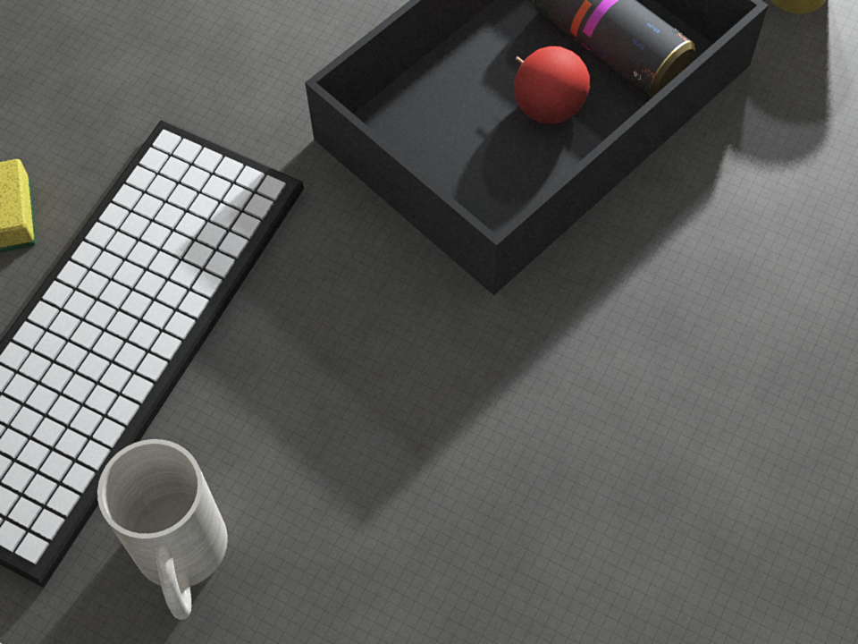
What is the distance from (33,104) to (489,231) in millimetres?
409

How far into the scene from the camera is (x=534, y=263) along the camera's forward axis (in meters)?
1.06

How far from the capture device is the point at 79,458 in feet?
3.22

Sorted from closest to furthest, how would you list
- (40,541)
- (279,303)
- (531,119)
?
1. (40,541)
2. (279,303)
3. (531,119)

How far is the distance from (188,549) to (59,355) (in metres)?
0.20

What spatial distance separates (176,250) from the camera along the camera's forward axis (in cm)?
105.5

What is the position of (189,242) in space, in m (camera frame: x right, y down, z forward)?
(-0.180, -0.060, 1.058)

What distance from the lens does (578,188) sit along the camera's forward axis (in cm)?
103.4

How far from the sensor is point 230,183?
3.549 feet

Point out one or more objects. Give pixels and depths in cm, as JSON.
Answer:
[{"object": "keyboard", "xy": [121, 329], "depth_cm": 102.6}]

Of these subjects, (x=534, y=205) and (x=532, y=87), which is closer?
(x=534, y=205)

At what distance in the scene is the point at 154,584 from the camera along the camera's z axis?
3.135 ft

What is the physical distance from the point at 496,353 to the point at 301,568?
8.33 inches

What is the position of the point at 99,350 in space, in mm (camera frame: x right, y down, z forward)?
(-239, 20, 1018)

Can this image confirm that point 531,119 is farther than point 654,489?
Yes

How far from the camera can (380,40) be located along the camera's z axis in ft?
3.55

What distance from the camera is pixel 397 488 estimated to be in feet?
3.23

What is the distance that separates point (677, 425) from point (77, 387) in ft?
1.41
